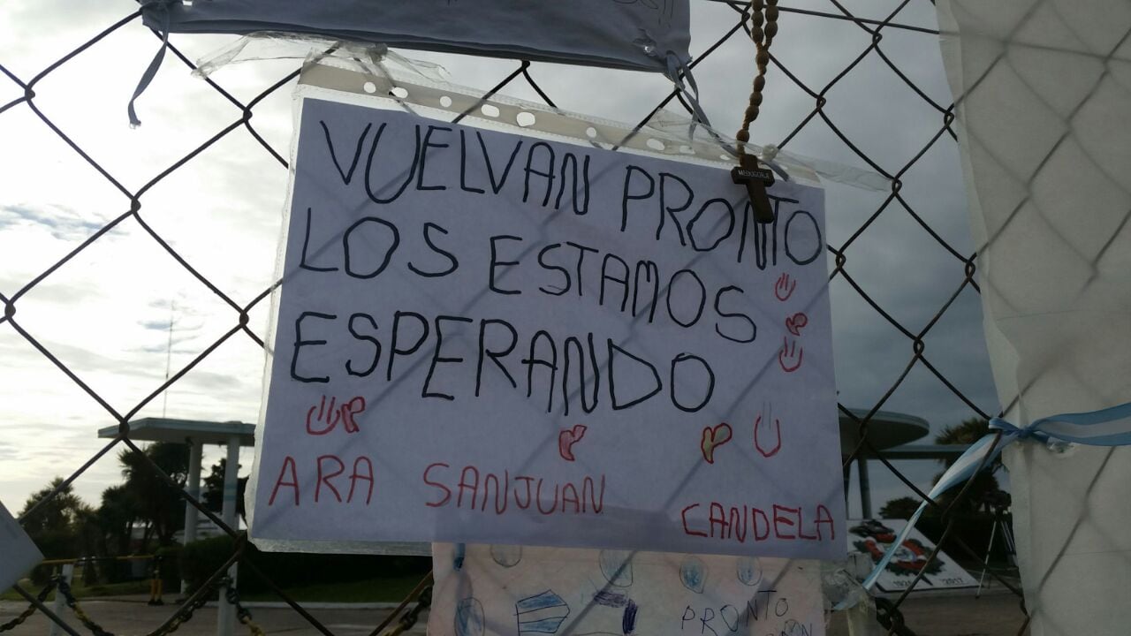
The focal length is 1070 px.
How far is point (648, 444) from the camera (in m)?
0.569
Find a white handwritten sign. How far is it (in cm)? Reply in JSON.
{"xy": [542, 347], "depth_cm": 56.2}
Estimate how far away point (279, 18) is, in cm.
55.5
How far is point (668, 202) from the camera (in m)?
0.608
